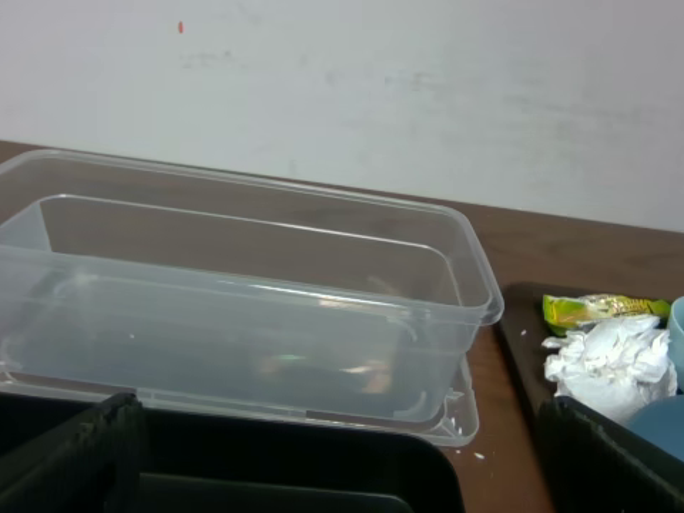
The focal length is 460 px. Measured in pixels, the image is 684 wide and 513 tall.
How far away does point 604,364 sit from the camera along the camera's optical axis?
0.32 metres

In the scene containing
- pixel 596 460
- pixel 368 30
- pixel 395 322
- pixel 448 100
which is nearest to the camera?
pixel 596 460

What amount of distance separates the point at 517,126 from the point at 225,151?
37.8cm

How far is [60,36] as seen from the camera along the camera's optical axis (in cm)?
54.3

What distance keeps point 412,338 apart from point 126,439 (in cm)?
20.2

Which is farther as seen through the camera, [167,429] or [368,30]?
[368,30]

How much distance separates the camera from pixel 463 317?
9.95 inches

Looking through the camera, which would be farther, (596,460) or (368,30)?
(368,30)

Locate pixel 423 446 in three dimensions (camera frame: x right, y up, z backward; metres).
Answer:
(0.042, -0.098, -0.239)

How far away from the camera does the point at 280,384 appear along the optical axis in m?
0.29

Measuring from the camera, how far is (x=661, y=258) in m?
0.53

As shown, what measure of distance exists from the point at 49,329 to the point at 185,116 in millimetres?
390

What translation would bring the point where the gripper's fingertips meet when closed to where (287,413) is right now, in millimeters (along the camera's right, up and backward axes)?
(-34, -65, -196)

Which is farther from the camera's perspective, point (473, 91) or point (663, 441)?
point (473, 91)

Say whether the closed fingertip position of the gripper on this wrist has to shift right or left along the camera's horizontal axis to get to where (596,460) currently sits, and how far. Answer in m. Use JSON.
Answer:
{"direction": "right", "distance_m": 0.045}

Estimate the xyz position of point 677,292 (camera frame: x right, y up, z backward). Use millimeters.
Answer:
(342, -37, -466)

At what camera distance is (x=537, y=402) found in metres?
0.31

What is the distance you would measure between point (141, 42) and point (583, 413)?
1.996 feet

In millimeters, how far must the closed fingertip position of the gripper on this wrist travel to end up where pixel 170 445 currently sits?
183

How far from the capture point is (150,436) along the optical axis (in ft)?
0.79

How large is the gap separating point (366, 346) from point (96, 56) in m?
0.51

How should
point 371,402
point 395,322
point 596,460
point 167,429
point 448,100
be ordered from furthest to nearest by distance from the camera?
point 448,100
point 371,402
point 395,322
point 167,429
point 596,460

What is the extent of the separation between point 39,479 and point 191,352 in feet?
0.72

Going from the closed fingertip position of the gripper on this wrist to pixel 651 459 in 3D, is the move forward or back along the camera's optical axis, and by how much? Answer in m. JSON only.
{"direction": "back", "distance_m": 0.028}

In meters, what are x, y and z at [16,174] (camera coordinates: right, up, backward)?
(-0.220, 0.055, -0.309)

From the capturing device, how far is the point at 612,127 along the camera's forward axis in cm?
58.1

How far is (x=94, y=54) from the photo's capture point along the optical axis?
1.816 ft
